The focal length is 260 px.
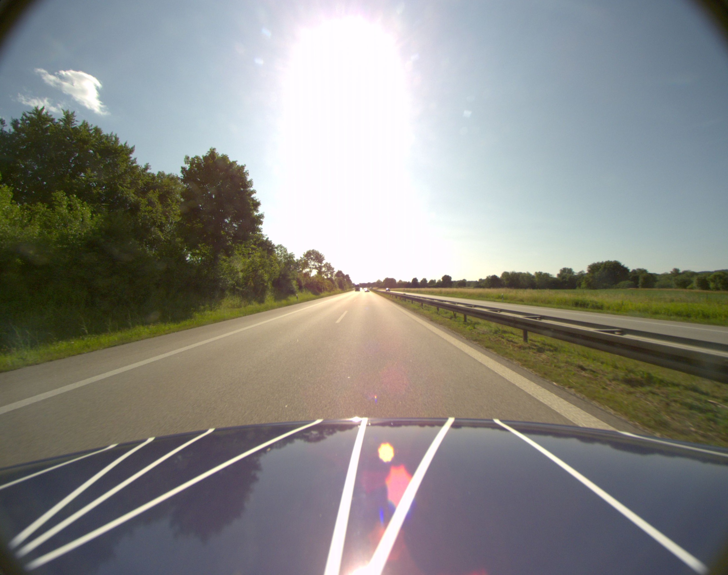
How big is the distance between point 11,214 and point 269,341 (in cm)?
1533

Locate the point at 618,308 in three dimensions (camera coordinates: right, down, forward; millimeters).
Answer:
(20323, 1426, 20498)

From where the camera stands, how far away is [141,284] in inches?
531

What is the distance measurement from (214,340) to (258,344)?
2099 mm

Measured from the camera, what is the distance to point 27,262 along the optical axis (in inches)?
363

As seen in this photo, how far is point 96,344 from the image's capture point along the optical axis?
822cm

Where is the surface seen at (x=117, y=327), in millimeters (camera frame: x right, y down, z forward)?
(-10777, 1622, 11128)

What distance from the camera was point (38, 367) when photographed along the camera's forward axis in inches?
240

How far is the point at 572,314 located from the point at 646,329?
679 cm

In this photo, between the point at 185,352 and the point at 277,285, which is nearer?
the point at 185,352

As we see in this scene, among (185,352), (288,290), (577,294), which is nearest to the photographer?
(185,352)

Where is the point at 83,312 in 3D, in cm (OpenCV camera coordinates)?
(-1203, 93, 1090)

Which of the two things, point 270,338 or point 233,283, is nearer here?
point 270,338

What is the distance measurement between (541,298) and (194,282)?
34.9m

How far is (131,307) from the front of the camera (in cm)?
1309

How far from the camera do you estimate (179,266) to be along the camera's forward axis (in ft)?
56.7

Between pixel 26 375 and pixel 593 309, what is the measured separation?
1253 inches

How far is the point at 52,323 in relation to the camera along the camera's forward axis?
9.37 meters

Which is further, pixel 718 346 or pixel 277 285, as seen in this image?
pixel 277 285

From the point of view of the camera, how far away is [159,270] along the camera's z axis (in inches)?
635

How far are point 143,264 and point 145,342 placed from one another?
7250 millimetres

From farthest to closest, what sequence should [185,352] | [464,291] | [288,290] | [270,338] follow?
[464,291] → [288,290] → [270,338] → [185,352]

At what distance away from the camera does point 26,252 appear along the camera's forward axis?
925 centimetres
